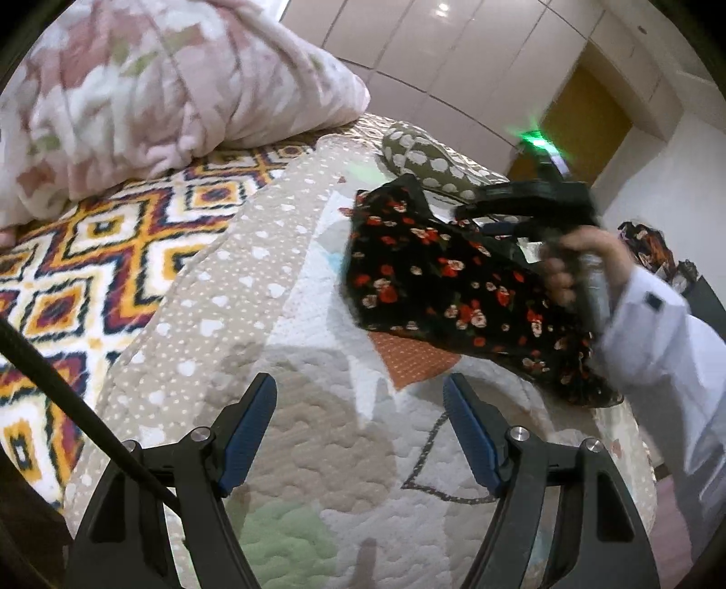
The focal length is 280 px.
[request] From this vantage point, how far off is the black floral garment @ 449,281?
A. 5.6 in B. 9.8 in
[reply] B
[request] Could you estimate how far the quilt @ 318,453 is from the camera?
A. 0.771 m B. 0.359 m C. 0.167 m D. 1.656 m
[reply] C
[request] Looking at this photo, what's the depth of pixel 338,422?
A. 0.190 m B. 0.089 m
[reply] A
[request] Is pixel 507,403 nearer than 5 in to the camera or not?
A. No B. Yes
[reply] A
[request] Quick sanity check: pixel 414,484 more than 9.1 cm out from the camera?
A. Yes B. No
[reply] A
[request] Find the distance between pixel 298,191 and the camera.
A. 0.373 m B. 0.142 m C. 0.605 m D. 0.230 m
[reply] A
